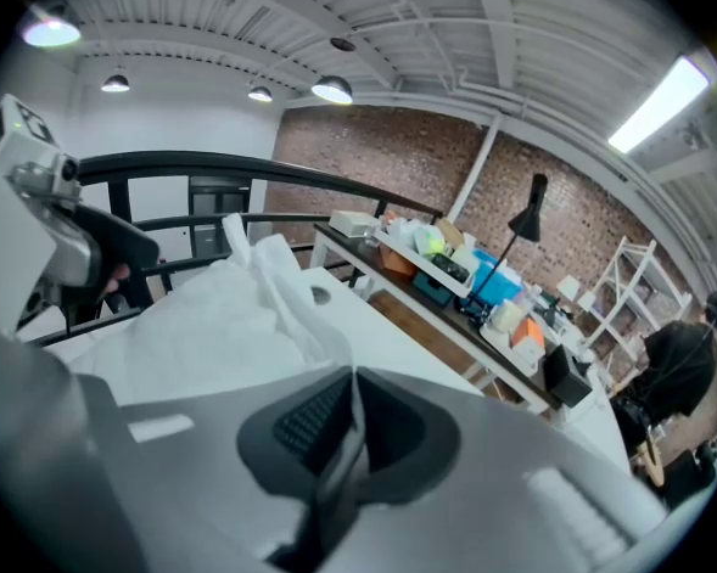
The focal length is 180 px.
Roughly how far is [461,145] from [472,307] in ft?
8.641

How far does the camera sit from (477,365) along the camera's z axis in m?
1.173

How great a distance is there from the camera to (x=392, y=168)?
8.768ft

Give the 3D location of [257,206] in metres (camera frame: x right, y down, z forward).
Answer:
(-3.461, -2.737, 5.470)

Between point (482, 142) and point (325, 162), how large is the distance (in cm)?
306.6

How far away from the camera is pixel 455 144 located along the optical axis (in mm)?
1994

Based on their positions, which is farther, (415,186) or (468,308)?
(415,186)

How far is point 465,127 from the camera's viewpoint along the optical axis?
182.9 cm

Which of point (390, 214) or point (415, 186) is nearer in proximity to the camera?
point (390, 214)

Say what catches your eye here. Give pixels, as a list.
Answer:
- black desk lamp (530, 218)

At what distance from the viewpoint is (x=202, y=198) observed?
13.404 feet

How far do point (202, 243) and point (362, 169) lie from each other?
5.292 meters

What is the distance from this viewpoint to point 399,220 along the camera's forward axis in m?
0.702

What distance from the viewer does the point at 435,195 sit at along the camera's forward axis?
2395 millimetres

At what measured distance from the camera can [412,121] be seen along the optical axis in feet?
7.338

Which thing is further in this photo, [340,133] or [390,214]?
[340,133]

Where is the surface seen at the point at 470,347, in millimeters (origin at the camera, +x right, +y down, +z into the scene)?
(353, 194, 518)

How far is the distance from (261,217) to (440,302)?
77.0 cm
